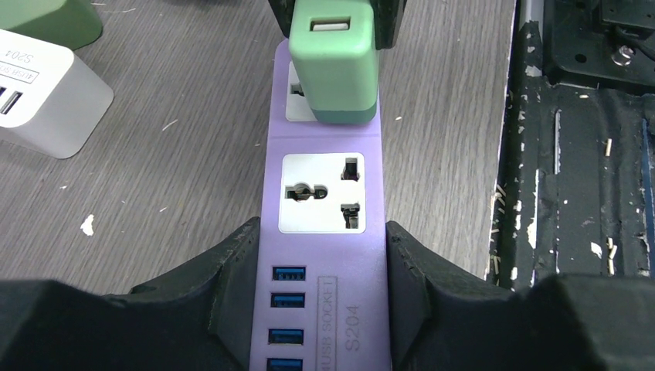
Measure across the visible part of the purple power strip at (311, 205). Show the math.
Actual size ≈ 4.7 cm
Edge pixels: (263, 205), (383, 205)
Apparent size = 383 - 263 = 120 px
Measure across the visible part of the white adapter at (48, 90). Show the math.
Actual size ≈ 5.2 cm
Edge pixels: (32, 148), (61, 46)
Apparent size = √((61 - 32)² + (148 - 46)²) = 106 px
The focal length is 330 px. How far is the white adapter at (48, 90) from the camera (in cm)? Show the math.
Depth = focal length × actual size / apparent size = 330 × 5.2 / 106 = 16.2 cm
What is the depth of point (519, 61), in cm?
19.3
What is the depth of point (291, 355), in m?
0.115
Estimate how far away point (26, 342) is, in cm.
3.6
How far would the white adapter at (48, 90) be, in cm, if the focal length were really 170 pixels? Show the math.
Depth = focal length × actual size / apparent size = 170 × 5.2 / 106 = 8.3 cm
